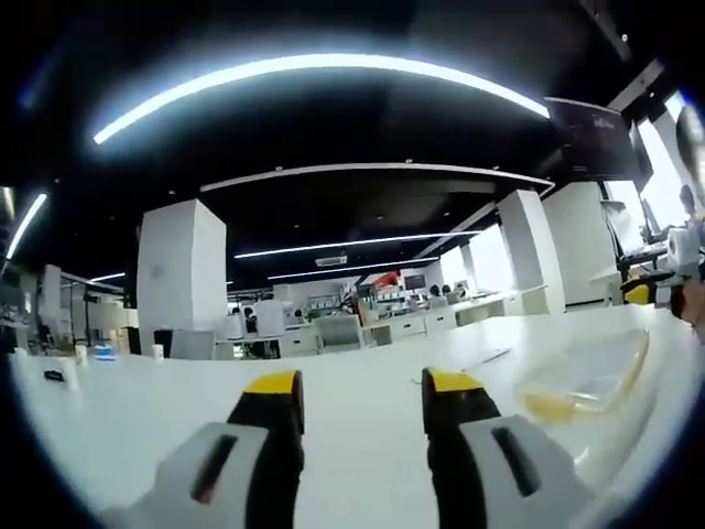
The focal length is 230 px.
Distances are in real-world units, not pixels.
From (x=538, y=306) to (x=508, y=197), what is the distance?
2.210 m

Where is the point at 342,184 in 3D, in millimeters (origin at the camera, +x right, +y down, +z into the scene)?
(-240, -1134, 3213)

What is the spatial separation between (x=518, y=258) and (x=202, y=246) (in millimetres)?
5372

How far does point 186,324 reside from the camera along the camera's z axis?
206.9 cm

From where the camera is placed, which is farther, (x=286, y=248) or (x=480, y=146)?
(x=286, y=248)

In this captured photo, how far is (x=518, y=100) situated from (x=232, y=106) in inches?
108.11

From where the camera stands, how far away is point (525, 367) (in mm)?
355

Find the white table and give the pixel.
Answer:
(132, 408)

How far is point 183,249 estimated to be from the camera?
7.431 ft

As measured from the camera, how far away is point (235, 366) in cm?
81.8

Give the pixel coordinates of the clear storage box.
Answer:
[588,380]

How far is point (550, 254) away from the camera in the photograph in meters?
3.316

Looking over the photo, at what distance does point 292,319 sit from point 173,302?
3.113m

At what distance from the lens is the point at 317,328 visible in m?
2.205

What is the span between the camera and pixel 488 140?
2507mm

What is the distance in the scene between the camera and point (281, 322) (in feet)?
7.786

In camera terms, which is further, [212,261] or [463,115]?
[212,261]

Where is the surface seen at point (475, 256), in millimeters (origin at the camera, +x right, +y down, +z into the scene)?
(3015, -189, 5497)

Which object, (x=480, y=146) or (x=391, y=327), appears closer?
(x=391, y=327)
